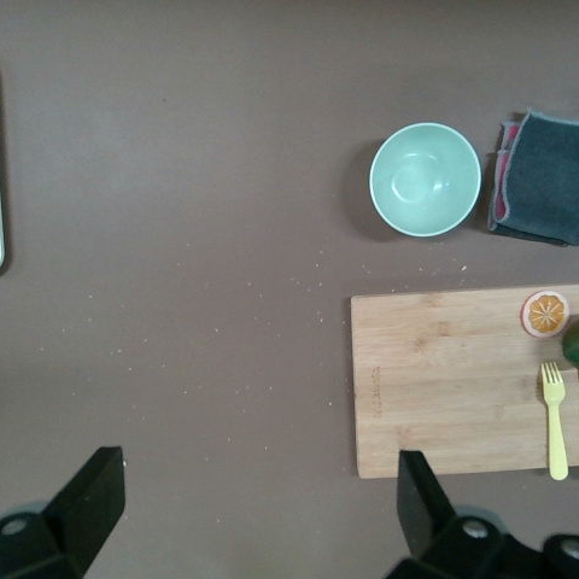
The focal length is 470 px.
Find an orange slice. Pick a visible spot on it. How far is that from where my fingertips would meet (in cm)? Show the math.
Where the fingertips would meet: at (265, 461), depth ≈ 16.4 cm
Orange slice: at (547, 308), depth ≈ 55.9 cm
Ahead = object depth - fingertip depth = 55.9 - 16.4 = 39.5 cm
Right of the fingertips ≈ 31.3 cm
Down from the fingertips ≈ -4.0 cm
Distance = √(ahead² + right² + down²) = √(39.5² + 31.3² + (-4.0)²) = 50.6 cm
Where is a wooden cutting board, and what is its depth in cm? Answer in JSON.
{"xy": [446, 361], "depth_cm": 57.4}
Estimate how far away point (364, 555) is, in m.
0.632
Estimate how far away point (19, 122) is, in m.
0.548
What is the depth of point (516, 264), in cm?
56.8
